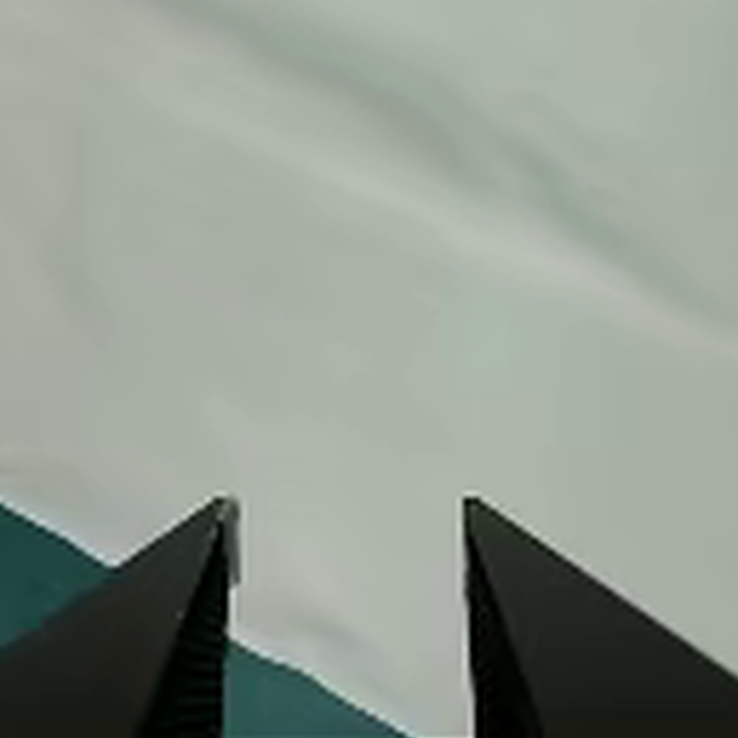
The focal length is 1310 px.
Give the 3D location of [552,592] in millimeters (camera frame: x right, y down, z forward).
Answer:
(19, 23, 136)

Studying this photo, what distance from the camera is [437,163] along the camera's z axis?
32.1 cm

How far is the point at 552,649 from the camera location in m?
0.123

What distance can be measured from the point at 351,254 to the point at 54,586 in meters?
0.147

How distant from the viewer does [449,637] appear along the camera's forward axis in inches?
13.50

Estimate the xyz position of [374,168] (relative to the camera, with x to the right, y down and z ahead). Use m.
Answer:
(0.001, -0.050, 0.327)

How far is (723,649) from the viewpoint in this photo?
31.5 cm

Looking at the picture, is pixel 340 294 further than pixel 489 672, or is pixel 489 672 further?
pixel 340 294

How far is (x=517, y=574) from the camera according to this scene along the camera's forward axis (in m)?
0.141

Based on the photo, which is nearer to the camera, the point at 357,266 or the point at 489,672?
the point at 489,672

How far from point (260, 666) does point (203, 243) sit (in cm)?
11.9

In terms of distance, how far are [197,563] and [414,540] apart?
0.659 feet

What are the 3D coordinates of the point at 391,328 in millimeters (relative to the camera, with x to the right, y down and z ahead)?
(6, -10, 333)

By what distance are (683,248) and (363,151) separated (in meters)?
0.082

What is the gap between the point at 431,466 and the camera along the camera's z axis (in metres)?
0.336

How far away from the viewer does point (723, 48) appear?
291 mm

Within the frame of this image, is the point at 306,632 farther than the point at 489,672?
Yes

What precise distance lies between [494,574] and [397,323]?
0.634 ft

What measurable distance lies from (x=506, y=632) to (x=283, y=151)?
219 millimetres

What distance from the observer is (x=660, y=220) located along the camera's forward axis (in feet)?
0.994

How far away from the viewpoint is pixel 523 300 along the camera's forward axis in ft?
1.045
